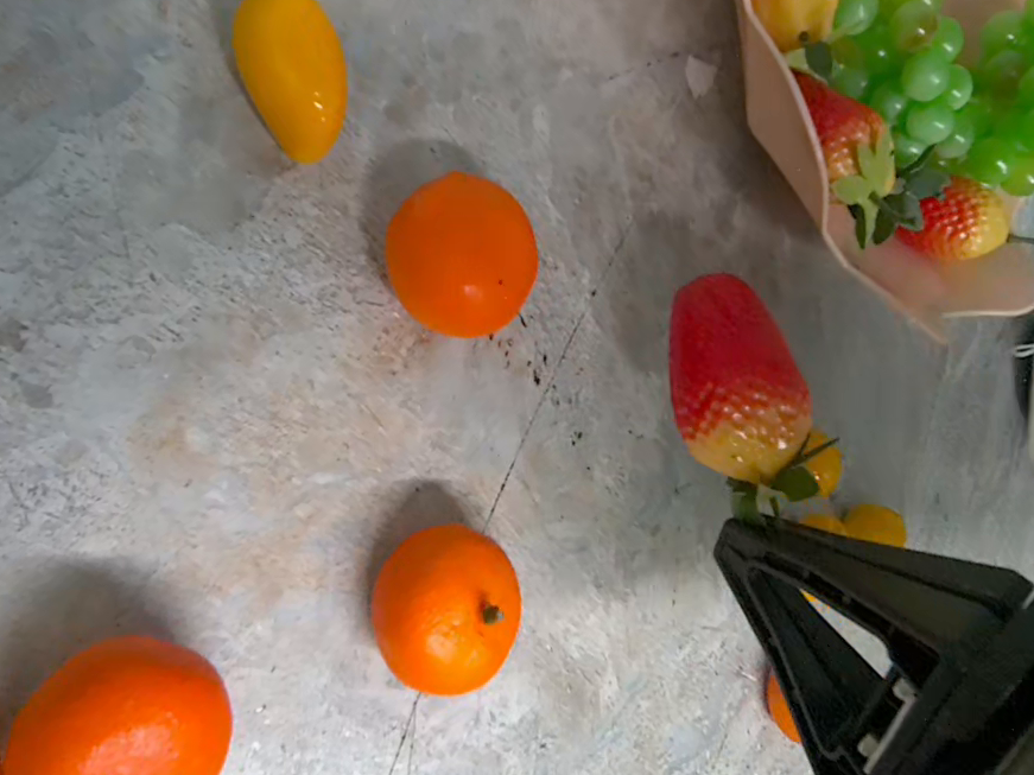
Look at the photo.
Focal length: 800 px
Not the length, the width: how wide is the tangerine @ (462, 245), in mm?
about 41 mm
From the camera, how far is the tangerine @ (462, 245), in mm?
about 209 mm
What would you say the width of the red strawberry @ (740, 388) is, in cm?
about 3.9 cm
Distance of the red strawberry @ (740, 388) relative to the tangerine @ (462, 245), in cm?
about 9.2 cm
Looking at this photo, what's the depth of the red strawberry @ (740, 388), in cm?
about 23.9 cm
